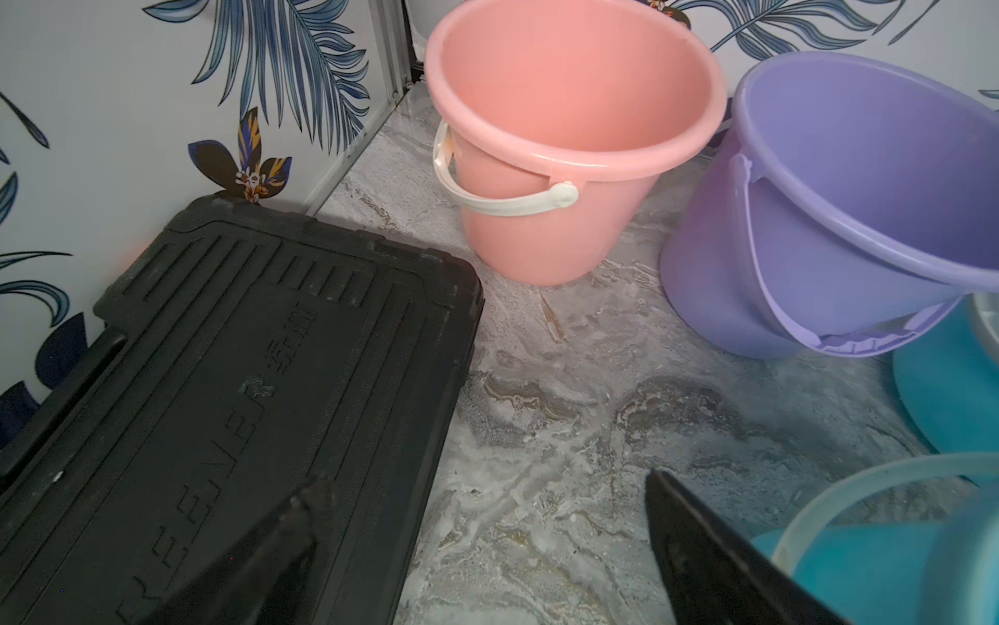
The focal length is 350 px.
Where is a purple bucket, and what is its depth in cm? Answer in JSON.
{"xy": [837, 233], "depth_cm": 18.9}
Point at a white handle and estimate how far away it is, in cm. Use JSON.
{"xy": [560, 196], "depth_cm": 20.7}
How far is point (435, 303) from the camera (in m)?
0.255
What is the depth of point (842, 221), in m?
0.186
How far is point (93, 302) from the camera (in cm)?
26.0
